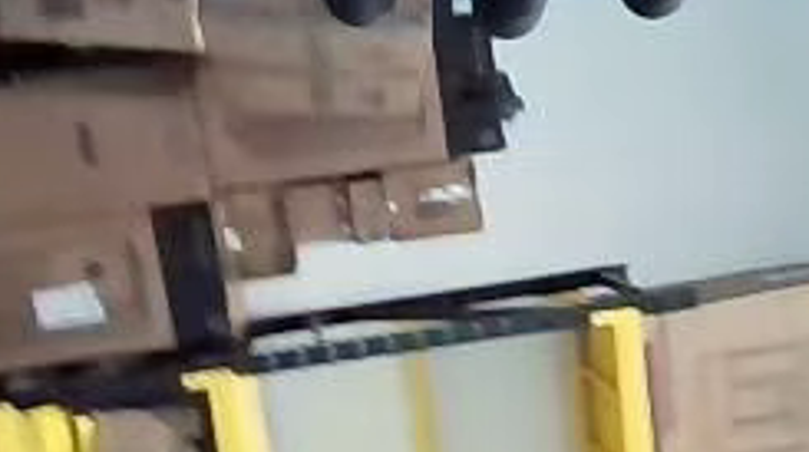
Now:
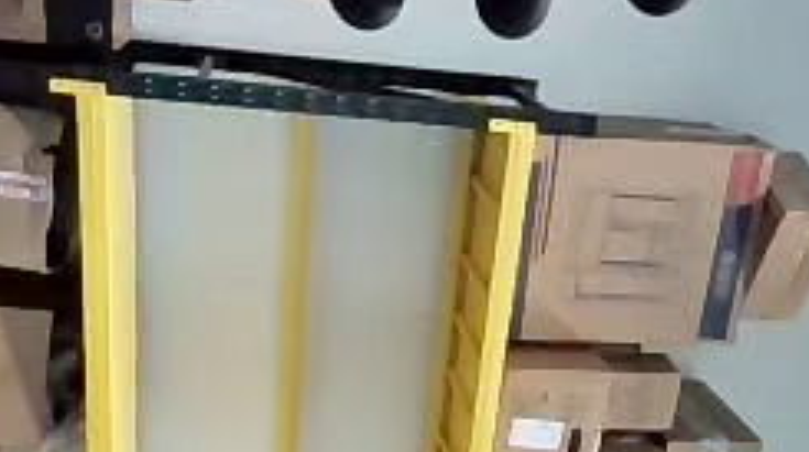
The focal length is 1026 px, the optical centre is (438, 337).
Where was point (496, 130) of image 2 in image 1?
[600, 323]
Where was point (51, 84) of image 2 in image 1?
[184, 380]
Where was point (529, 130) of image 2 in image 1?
[632, 314]
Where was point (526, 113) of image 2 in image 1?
[624, 299]
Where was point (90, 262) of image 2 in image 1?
out of view
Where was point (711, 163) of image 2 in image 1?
out of view
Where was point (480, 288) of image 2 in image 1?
out of view
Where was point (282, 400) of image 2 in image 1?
out of view
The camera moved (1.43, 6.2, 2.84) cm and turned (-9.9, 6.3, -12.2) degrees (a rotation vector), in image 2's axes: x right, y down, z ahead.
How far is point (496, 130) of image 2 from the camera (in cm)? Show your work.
Match in image 1: (600, 323)
Lens distortion: small
With the camera's turn undone = (600, 323) rotated by (9.9, -6.3, 12.2) degrees = (506, 169)
Disparity in y = 169 - 130 = 39 px
Pixels from centre = 169 - 337 = -168 px
Depth = (focal length · move down - pixels from centre · move ahead) / disparity = (1026 · 6.2 - (-168) · 2.84) / 39 = (6361.2 - (-477.12)) / 39 = 6838.32 / 39 = 175.3 cm
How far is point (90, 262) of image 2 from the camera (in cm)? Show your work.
Match in image 1: out of view, so can't triangulate
Depth by eye ≈ 165.3 cm
